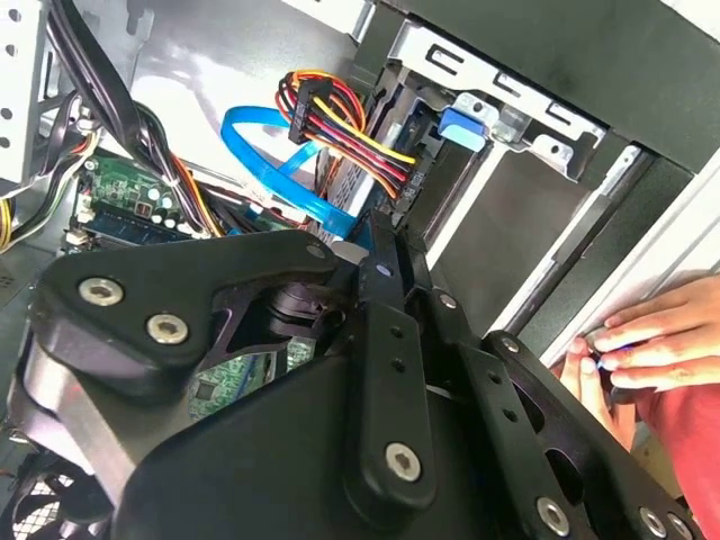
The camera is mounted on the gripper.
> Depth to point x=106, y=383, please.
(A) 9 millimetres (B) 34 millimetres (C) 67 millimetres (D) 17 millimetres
(C)
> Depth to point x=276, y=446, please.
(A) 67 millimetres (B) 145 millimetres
(A)
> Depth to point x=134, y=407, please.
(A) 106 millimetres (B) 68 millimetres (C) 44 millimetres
(B)
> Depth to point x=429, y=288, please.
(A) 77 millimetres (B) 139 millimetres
(B)
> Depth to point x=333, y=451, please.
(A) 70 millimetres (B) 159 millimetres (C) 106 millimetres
(A)
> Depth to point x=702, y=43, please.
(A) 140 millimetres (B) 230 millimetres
(A)
